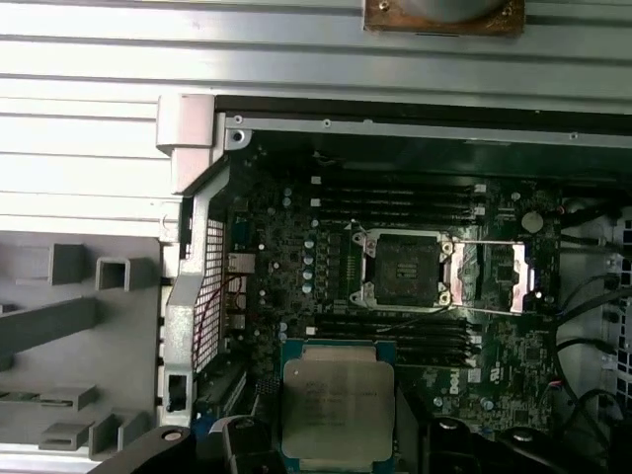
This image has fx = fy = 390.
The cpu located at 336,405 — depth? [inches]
5.9 in
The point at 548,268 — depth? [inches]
14.3 in
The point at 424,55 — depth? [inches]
15.4 in
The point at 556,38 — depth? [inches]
15.4 in
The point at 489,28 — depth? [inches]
14.9 in
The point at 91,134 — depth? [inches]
15.5 in
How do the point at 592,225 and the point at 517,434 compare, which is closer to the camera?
the point at 517,434
